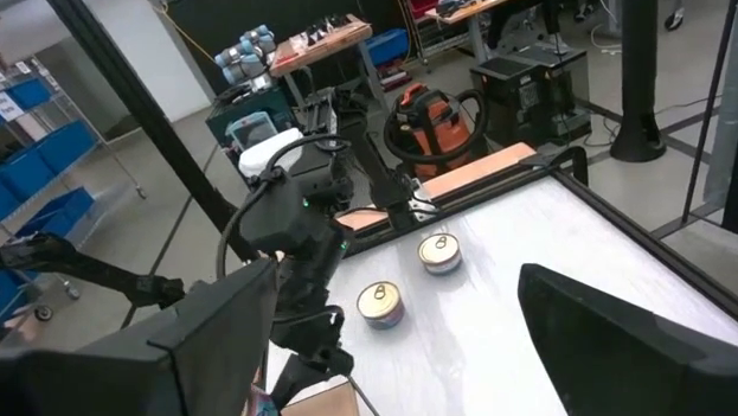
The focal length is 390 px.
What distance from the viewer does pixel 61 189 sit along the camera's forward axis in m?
4.341

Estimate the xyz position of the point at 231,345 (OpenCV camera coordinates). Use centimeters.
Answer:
(-2.8, 2.8, 7.7)

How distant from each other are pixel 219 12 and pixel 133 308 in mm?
3366

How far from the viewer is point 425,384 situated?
0.607m

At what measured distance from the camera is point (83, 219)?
3929mm

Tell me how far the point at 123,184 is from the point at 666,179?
5.429 m

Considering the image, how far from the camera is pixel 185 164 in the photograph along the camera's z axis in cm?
75.1

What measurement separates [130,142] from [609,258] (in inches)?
259.26

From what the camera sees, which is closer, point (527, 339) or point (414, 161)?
point (527, 339)

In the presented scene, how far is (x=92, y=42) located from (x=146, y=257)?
3103 millimetres

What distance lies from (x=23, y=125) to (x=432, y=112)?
169.15 inches

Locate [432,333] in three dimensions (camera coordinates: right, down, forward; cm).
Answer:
(11.4, 22.3, 67.9)

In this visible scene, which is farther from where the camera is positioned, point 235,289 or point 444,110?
point 444,110

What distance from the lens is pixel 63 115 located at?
447.5 cm

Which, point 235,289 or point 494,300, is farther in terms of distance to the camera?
point 494,300

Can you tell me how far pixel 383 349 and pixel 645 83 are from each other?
198.2 centimetres

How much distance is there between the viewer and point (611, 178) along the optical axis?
2.023 m

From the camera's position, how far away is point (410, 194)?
89.8 centimetres

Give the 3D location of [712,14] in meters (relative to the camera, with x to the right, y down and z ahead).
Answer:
(2.716, -1.527, 3.033)

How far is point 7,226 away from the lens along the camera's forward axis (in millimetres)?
3352

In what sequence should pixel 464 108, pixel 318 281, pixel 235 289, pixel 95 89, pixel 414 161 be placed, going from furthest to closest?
pixel 95 89, pixel 464 108, pixel 414 161, pixel 318 281, pixel 235 289

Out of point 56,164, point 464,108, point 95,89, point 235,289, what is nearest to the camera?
point 235,289

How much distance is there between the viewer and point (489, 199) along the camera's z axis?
91.1 centimetres
